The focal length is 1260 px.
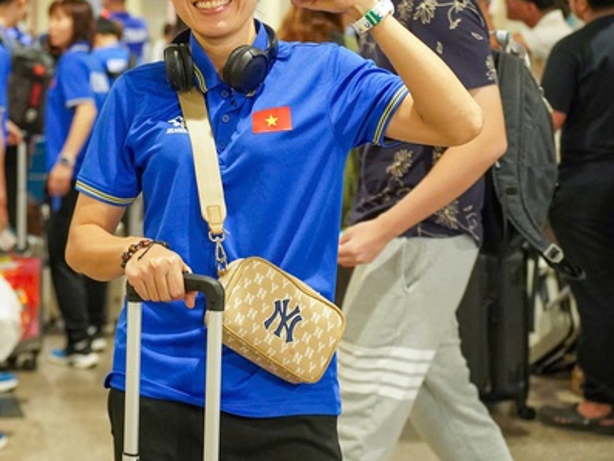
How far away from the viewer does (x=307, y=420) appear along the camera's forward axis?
2.09m

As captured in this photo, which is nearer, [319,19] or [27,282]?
[319,19]

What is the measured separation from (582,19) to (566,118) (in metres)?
0.44

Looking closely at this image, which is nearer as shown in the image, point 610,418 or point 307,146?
point 307,146

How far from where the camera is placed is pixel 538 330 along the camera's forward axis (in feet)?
19.5

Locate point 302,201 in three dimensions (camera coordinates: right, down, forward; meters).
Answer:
(-0.01, -0.05, 2.06)

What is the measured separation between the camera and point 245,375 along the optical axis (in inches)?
80.9

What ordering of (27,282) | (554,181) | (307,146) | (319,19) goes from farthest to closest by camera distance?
1. (27,282)
2. (319,19)
3. (554,181)
4. (307,146)

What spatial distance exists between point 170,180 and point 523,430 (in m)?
3.42

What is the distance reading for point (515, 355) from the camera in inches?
197

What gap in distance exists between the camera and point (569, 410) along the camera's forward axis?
5266mm

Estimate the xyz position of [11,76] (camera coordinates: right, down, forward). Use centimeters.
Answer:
(-158, -82, 668)

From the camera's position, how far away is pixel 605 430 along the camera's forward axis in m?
5.16

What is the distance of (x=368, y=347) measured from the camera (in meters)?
3.02

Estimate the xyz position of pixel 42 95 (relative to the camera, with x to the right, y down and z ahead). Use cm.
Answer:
(-142, -73, 671)

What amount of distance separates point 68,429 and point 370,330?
241 cm

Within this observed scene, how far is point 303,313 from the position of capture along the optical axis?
2061 mm

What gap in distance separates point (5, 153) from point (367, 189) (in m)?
3.97

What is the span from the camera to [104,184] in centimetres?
210

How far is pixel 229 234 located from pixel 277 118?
0.67ft

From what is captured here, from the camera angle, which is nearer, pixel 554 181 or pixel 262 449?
pixel 262 449

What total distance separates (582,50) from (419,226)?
7.72 feet

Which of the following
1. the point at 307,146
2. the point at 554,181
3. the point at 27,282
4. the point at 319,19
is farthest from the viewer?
the point at 27,282
